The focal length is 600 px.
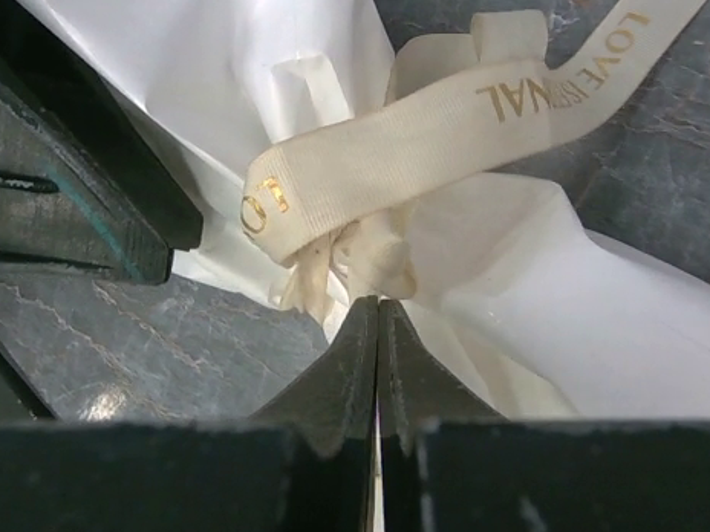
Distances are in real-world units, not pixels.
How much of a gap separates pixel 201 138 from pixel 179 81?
0.017 m

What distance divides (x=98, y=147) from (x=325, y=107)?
0.076m

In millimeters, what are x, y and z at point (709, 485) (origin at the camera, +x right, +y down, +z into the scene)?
(19, 12, 32)

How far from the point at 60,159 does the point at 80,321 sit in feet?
0.562

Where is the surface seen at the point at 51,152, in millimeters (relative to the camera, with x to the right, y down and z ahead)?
(-78, -29, 155)

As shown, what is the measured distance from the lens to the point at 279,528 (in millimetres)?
34

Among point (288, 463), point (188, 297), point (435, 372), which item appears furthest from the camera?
point (188, 297)

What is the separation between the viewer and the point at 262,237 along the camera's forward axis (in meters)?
0.160

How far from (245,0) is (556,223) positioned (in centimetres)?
11.4

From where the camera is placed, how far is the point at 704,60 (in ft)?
0.644

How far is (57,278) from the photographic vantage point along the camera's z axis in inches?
12.39

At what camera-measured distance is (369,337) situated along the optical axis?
117mm

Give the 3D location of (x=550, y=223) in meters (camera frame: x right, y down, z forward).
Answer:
(0.057, -0.012, 0.171)

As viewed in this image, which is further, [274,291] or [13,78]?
[274,291]

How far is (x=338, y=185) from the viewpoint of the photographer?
153 millimetres

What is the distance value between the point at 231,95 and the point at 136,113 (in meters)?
0.035

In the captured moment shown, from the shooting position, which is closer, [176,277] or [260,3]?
[260,3]

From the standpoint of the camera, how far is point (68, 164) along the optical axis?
156 mm

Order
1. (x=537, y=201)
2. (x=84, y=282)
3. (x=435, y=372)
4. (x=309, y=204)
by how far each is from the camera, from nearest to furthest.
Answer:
(x=435, y=372) → (x=309, y=204) → (x=537, y=201) → (x=84, y=282)

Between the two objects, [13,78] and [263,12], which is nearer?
[13,78]

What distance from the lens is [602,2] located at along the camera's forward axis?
0.694 feet

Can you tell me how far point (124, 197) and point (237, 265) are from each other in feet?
0.188

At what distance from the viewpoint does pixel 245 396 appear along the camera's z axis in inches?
10.39
